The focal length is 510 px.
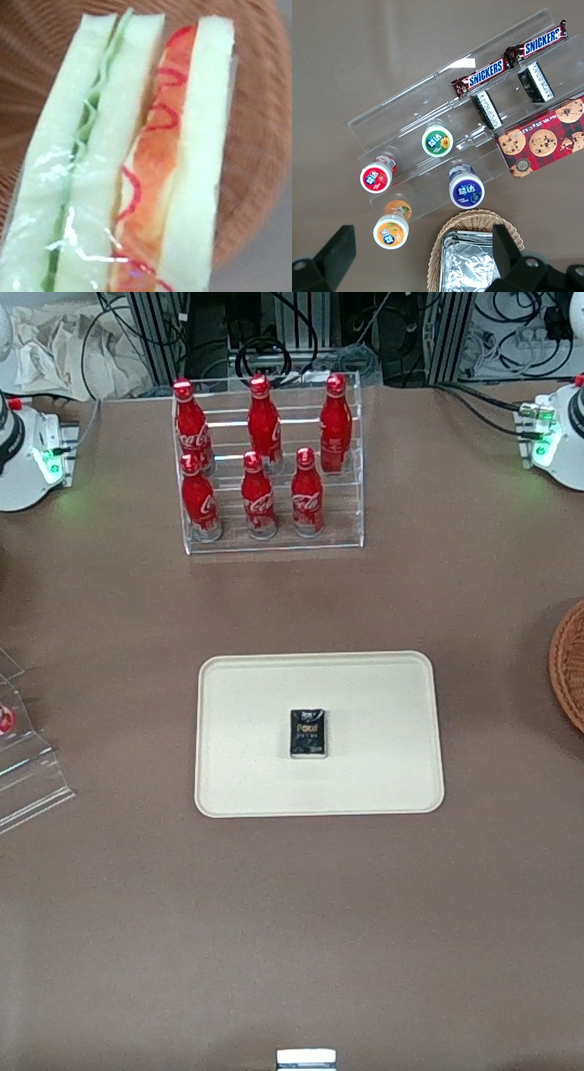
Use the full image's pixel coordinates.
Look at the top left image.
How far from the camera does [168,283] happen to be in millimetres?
117

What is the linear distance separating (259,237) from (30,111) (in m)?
0.213

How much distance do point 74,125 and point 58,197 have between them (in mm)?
22

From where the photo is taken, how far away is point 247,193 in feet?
1.162

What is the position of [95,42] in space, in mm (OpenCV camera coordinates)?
(-15, -31, 157)

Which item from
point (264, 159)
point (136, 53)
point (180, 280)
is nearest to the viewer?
point (180, 280)

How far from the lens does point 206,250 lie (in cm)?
12.2

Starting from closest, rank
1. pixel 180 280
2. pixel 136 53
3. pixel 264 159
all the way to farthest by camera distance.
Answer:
pixel 180 280, pixel 136 53, pixel 264 159

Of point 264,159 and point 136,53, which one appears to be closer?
point 136,53

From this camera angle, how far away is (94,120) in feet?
0.458

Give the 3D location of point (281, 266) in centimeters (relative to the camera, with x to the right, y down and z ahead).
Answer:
(11.4, 10.1, 42.0)

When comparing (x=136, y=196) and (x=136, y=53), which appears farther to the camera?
(x=136, y=53)

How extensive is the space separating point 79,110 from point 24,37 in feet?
0.925

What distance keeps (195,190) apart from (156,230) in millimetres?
14

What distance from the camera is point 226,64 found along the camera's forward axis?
0.491ft

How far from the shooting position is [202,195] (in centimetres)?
12.8

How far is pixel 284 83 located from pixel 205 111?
20.3cm

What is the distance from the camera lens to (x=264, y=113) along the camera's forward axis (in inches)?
13.43

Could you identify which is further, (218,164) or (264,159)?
(264,159)

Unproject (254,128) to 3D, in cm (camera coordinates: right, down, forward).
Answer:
(7.6, -1.2, 35.7)

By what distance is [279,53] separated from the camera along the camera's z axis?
0.323 m

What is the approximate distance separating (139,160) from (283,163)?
0.228 meters

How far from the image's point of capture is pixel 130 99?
0.143 m
